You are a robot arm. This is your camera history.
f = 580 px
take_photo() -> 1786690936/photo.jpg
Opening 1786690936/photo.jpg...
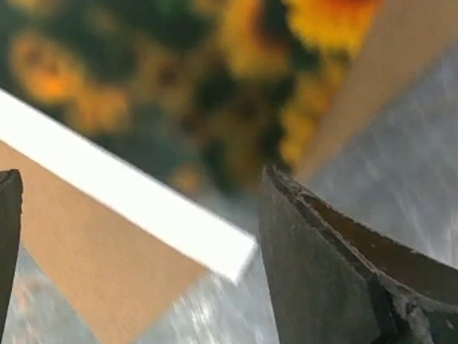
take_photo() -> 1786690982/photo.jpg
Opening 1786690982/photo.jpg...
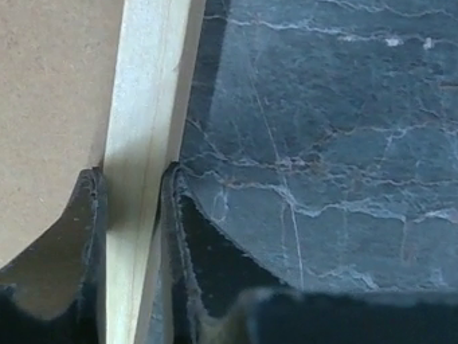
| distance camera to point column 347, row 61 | 5 in |
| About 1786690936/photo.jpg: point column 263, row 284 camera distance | 8 in |
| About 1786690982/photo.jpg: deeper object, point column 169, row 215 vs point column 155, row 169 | Point column 155, row 169 |
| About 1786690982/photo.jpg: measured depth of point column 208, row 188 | 6 in |
